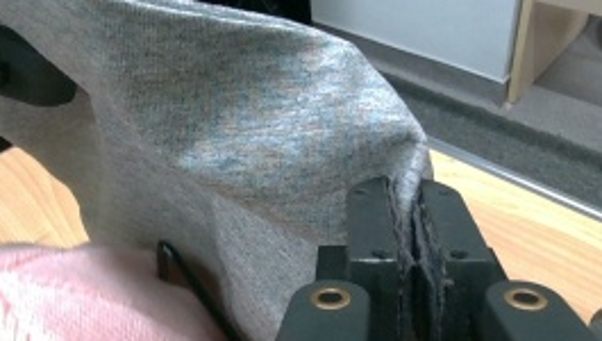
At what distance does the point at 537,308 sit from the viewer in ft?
0.207

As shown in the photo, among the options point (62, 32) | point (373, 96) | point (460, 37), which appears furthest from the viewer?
point (460, 37)

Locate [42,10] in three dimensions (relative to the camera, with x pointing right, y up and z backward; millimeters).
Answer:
(-61, 38, -127)

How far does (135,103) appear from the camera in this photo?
0.378 feet

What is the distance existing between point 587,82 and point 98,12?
5.443 ft

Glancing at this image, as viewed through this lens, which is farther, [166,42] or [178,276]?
[178,276]

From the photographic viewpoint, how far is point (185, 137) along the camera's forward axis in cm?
11.5

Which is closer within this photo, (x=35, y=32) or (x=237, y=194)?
(x=237, y=194)

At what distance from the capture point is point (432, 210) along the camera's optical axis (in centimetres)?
8.8

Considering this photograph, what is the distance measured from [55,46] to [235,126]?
0.203ft

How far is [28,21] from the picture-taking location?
0.141 metres

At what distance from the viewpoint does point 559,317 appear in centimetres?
6.1

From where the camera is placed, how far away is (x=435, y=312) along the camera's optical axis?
7.5 centimetres

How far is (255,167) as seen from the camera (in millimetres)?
106

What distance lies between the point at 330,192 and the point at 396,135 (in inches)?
0.72

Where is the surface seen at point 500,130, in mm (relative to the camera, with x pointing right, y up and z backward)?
(567, 113, -1350)

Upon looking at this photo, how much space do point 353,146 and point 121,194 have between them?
4.78 inches

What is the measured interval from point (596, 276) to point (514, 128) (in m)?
1.119

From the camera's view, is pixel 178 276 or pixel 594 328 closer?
pixel 178 276

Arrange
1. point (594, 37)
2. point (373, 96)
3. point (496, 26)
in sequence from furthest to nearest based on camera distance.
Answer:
point (594, 37)
point (496, 26)
point (373, 96)

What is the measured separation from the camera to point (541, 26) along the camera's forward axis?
1346mm

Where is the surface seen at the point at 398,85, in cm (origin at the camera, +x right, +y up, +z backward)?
(32.1, 27.7, -159.5)

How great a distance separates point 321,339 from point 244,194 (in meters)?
0.054
